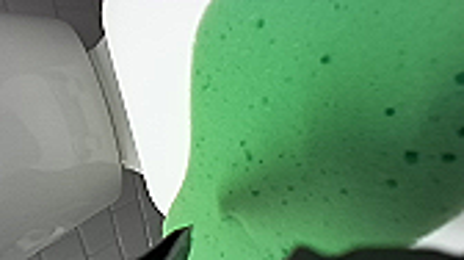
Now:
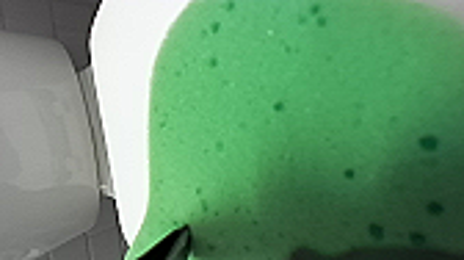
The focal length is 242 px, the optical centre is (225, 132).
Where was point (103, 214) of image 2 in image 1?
[125, 188]
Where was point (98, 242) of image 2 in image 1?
[123, 213]
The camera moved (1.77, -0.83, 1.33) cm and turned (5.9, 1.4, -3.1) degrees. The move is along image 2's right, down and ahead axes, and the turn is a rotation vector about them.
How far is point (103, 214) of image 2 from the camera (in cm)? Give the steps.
In image 1: (125, 188)
Lens distortion: small
With the camera's turn undone = (125, 188) rotated by (-5.9, -1.4, 3.1) degrees = (111, 210)
Parallax in x = 111 − 103 = 8 px, too small to triangulate
Estimated depth ≈ 61.3 cm
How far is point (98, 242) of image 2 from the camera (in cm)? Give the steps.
In image 1: (123, 213)
Lens distortion: small
With the camera's turn undone = (123, 213) rotated by (-5.9, -1.4, 3.1) degrees = (106, 237)
Parallax in x = 106 − 98 = 8 px, too small to triangulate
Estimated depth ≈ 60.8 cm
